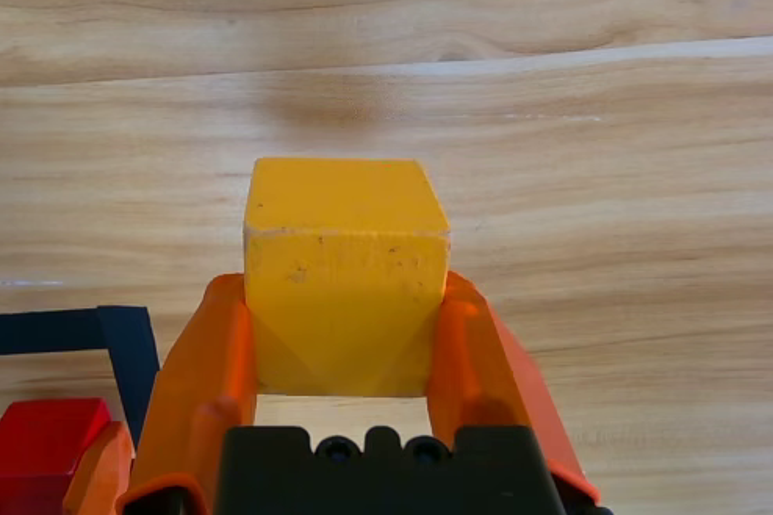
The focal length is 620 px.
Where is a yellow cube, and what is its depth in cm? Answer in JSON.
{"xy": [346, 237], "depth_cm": 12.1}
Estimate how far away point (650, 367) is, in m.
0.259
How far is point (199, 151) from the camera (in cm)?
21.2
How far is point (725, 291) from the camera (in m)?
0.241
